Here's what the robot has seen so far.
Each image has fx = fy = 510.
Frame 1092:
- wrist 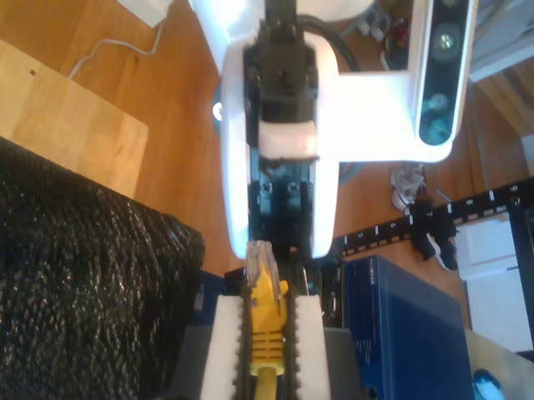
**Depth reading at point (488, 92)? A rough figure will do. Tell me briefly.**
Its depth is about 398 cm.

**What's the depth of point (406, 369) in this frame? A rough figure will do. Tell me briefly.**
Somewhere near 55 cm.

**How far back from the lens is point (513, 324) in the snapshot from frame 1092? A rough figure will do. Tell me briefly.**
Approximately 282 cm.

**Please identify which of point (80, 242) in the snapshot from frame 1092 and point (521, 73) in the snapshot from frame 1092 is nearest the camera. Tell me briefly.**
Point (80, 242) in the snapshot from frame 1092 is nearer.

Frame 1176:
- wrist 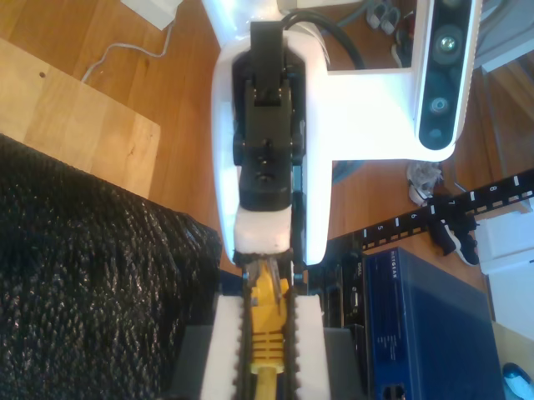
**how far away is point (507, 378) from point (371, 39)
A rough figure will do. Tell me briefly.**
Best guess: 304 cm.

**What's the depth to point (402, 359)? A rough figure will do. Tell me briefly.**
Its depth is about 51 cm.

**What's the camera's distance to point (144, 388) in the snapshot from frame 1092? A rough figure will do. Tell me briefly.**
About 56 cm.

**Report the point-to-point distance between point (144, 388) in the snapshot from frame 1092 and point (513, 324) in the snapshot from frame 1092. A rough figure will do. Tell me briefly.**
They're about 274 cm apart.

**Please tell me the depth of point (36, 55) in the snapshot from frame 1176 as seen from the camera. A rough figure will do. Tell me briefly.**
Its depth is about 155 cm.

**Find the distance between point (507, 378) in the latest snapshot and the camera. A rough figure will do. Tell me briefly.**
Maybe 70 cm.

